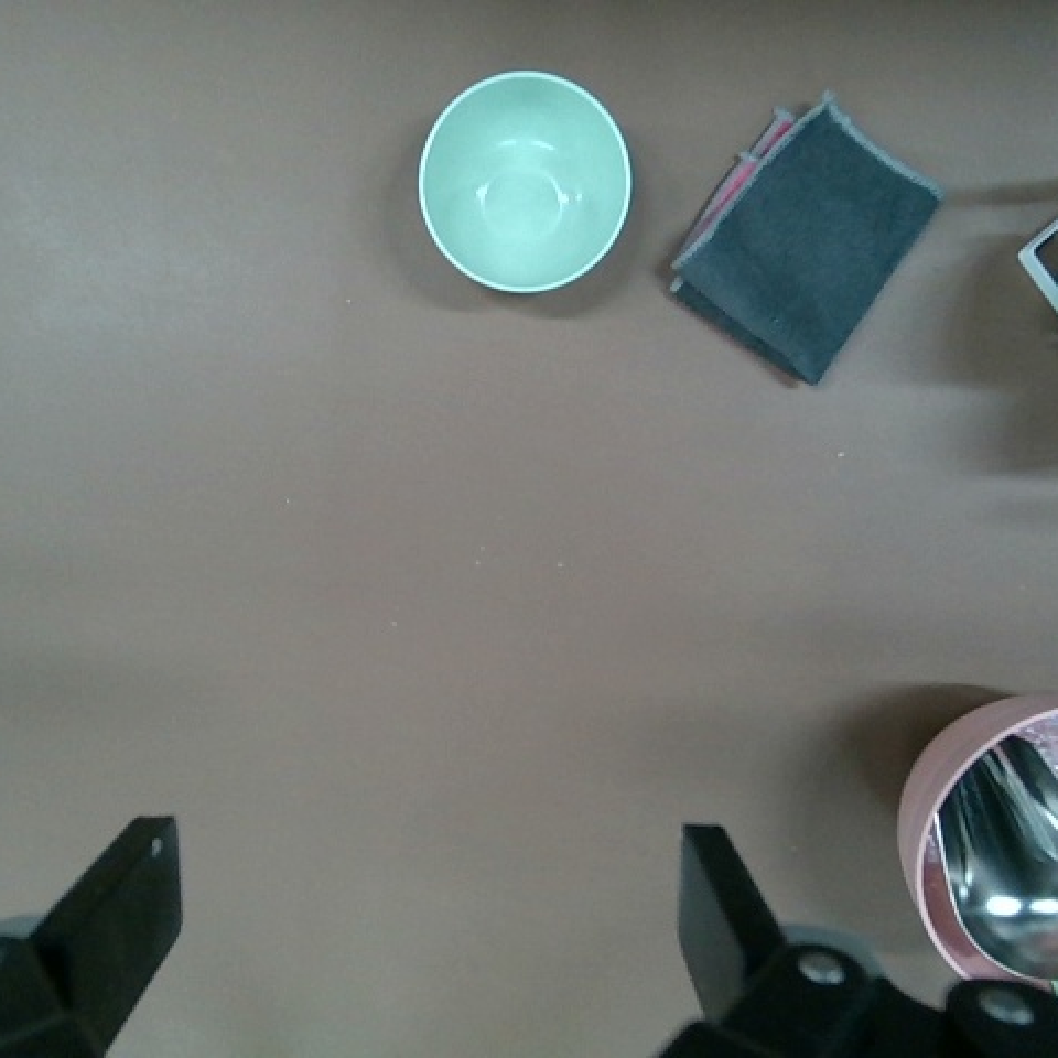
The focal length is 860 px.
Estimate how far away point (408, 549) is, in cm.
57.1
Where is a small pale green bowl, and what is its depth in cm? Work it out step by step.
Position in the image: (523, 166)
Endpoints: (448, 258), (601, 106)
Apparent span = √((601 - 448)² + (258 - 106)²) = 216 px
Real span ≈ 12.1 cm
Distance = focal length × real span / apparent span = 860 × 12.1 / 216 = 48.2 cm
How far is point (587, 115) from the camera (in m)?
0.485
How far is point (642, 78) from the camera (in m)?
0.525
